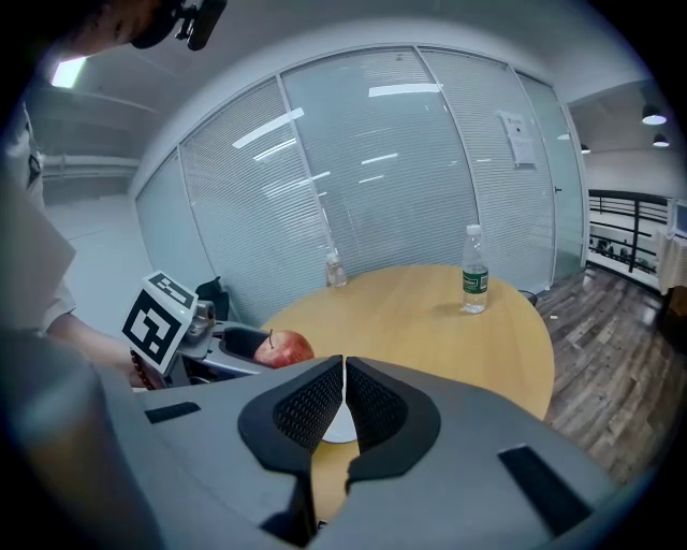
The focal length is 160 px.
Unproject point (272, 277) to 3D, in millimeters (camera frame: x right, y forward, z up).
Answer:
(-542, 1145, -11)

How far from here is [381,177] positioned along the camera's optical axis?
2.957 feet

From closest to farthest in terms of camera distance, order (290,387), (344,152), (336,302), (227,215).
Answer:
(290,387)
(336,302)
(344,152)
(227,215)

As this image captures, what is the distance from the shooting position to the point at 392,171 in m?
0.884

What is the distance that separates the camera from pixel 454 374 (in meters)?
0.241

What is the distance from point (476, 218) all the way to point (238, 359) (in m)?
1.390

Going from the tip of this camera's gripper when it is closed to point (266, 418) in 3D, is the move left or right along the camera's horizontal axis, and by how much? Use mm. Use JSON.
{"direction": "left", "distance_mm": 20}

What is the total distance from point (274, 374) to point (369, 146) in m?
1.165

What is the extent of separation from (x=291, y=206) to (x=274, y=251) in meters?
0.334

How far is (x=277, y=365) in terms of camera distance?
16.2 centimetres

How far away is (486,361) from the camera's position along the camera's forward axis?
232 mm

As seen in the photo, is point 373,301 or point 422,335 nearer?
point 422,335

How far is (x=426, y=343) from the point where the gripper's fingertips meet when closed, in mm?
323

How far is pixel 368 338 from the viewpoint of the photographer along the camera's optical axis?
42.2 centimetres

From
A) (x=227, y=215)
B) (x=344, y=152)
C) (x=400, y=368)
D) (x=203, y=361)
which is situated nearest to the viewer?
(x=400, y=368)

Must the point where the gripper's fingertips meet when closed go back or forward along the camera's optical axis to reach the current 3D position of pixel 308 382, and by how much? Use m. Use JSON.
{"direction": "back", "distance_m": 0.037}

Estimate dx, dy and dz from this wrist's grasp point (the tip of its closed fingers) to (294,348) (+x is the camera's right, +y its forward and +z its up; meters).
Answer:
(-0.053, 0.074, -0.033)

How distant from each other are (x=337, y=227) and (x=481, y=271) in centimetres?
84.5

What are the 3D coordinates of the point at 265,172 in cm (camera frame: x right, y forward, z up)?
(-53.3, 91.8, 69.7)

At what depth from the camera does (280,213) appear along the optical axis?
1.000m

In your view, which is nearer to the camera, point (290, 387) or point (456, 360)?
point (290, 387)

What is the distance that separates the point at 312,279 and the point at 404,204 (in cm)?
78.9

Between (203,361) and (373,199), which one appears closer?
(203,361)

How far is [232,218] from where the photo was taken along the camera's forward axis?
1.025 metres

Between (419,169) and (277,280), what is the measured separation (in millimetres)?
1235

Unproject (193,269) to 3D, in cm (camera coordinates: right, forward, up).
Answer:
(-139.4, 117.6, 6.6)

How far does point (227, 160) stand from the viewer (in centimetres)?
89.2
